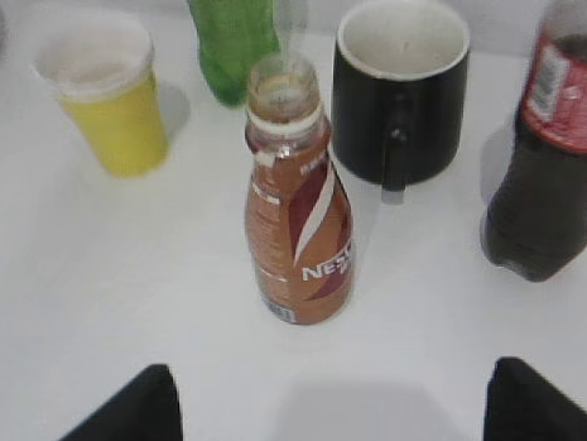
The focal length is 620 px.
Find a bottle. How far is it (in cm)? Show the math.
Position in the image: (297, 209)
Edge pixels: (249, 190), (342, 188)
Size in the image = √((342 − 249)² + (190 − 188)²) = 93 px
Actual size ≈ 4.3 cm
Depth = focal length × actual size ÷ size in the image = 620 × 4.3 ÷ 93 = 28.7 cm
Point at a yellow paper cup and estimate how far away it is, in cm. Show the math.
Position in the image: (95, 66)
Edge pixels: (75, 122), (151, 68)
Size in the image = √((151 − 75)² + (122 − 68)²) = 93 px
Actual size ≈ 5.8 cm
Depth = focal length × actual size ÷ size in the image = 620 × 5.8 ÷ 93 = 38.7 cm
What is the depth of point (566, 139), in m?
0.28
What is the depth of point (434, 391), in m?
0.32
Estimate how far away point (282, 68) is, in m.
0.25
